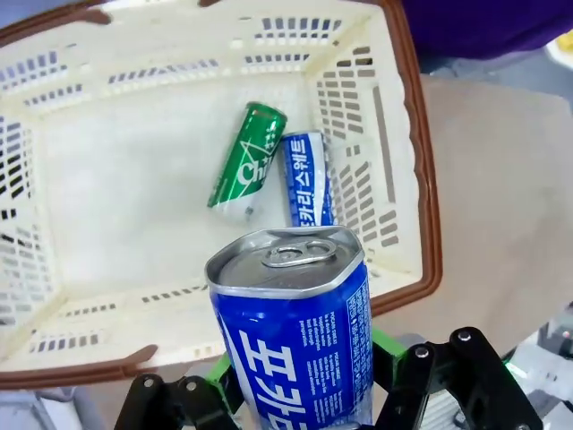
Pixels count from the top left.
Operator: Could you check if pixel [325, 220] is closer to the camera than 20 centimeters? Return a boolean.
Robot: False
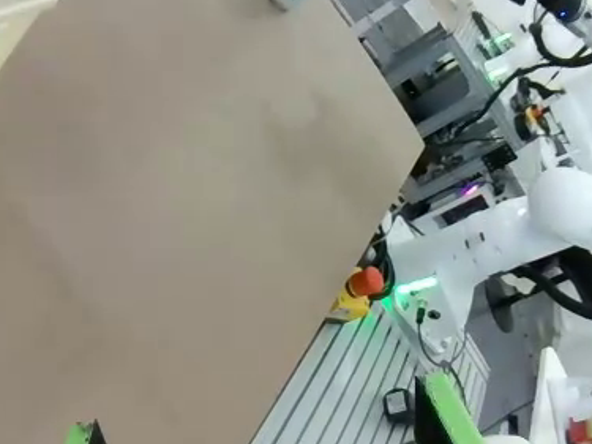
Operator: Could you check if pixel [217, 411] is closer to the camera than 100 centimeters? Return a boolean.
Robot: True
